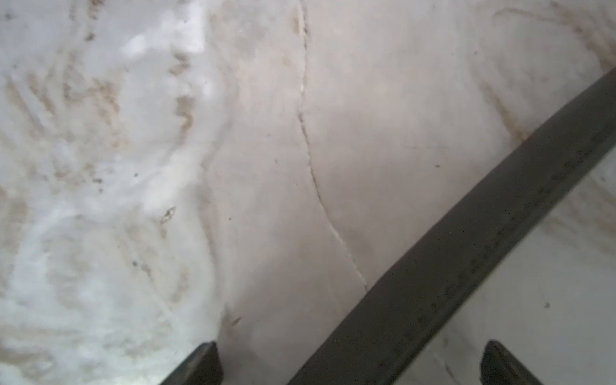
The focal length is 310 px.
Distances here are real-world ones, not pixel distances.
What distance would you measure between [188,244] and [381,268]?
2.42 inches

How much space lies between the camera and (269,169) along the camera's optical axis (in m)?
0.103

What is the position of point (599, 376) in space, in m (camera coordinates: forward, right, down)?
(0.091, 0.095, 0.056)

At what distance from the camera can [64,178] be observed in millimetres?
110

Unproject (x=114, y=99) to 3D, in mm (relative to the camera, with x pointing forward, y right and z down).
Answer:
(108, -60, -28)

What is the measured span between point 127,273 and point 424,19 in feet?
0.397

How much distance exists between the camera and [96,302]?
109 millimetres

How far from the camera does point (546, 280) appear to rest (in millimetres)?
93

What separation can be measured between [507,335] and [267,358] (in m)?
0.077

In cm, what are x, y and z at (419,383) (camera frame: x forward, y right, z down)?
(9.8, 3.6, 5.7)

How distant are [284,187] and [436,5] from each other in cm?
7.4

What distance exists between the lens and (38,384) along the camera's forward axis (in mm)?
112

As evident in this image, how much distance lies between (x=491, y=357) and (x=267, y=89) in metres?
0.101

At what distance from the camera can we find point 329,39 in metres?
0.100

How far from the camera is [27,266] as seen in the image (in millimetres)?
112

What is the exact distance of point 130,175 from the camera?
108mm

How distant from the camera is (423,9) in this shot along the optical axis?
0.316 ft

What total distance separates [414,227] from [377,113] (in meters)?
0.036
